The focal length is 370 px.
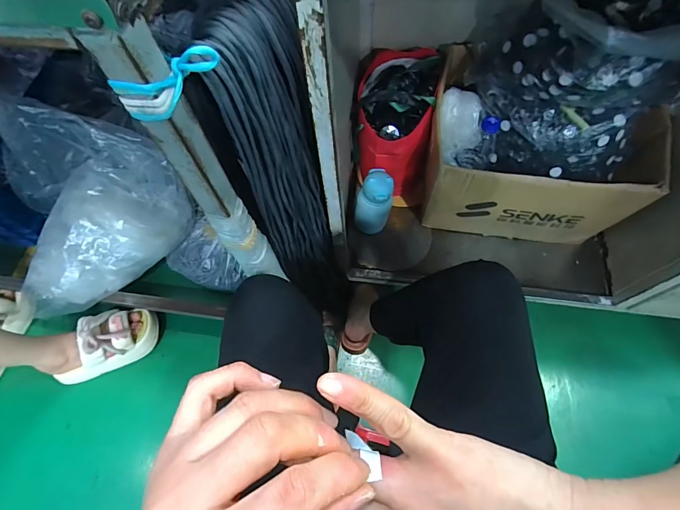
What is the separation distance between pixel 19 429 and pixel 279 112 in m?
1.100

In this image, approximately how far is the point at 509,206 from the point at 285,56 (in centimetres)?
56.2

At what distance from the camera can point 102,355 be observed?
2.783 ft

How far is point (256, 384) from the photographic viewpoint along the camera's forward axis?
187mm

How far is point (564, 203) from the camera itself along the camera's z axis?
2.360ft

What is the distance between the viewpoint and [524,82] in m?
0.646

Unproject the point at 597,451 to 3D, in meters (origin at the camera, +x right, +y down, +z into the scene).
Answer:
(0.575, 0.440, 0.823)

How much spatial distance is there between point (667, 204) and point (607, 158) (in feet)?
0.457

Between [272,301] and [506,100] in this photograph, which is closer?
[272,301]

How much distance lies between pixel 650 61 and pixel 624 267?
438 mm

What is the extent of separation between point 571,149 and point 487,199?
0.168 metres

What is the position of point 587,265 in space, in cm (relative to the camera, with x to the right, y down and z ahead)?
(59.5, 2.6, 88.5)

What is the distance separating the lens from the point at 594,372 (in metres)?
0.860

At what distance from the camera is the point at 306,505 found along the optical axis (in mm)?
138

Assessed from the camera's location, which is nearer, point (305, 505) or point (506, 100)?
point (305, 505)

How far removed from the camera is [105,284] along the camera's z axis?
0.857m

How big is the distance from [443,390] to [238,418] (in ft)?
1.275

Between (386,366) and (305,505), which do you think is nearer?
(305,505)

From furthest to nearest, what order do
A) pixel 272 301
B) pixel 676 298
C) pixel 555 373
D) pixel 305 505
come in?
pixel 555 373
pixel 676 298
pixel 272 301
pixel 305 505

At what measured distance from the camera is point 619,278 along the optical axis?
0.807m

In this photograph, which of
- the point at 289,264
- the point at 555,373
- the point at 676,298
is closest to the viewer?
the point at 289,264

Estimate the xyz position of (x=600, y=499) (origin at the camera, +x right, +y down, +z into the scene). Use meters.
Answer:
(0.107, 0.100, 0.151)

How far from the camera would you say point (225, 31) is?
1.037 feet
